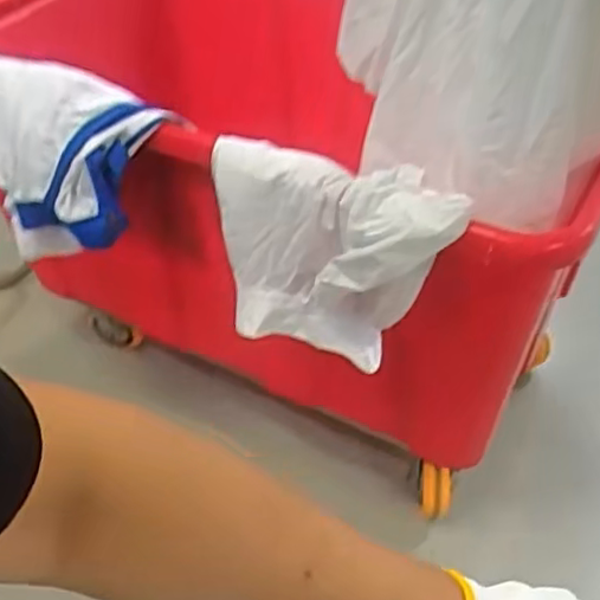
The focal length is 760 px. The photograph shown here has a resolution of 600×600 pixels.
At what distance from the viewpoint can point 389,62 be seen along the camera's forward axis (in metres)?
1.158

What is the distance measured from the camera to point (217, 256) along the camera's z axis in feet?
4.310

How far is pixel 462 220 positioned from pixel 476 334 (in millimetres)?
338

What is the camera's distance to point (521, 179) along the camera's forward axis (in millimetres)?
1016

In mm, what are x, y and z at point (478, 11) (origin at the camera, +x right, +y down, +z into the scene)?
(246, -397, 1069)

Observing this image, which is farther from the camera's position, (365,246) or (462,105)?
(462,105)

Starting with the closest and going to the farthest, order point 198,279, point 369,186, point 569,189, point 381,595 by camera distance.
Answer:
point 381,595 → point 369,186 → point 569,189 → point 198,279

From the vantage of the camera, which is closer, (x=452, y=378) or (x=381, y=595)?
(x=381, y=595)

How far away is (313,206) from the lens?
1.087m

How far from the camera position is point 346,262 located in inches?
41.19

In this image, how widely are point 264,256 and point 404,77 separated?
0.341 meters

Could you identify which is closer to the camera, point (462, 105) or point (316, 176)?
point (316, 176)

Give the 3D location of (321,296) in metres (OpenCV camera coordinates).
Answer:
(0.033, -0.005, 1.176)

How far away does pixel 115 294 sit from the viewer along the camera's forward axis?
160.9cm

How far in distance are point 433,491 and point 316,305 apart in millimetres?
618

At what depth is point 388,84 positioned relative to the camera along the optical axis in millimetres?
1209

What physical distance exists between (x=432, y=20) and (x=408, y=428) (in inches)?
29.47

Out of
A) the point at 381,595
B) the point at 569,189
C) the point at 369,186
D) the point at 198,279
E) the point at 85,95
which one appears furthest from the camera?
the point at 198,279

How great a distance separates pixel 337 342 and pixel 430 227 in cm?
32.4

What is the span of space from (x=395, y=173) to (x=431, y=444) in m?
0.652

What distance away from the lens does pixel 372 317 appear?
1128mm

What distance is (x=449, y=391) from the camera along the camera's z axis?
136.0 cm

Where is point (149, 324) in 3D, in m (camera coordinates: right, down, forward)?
(-0.325, 0.054, 1.639)
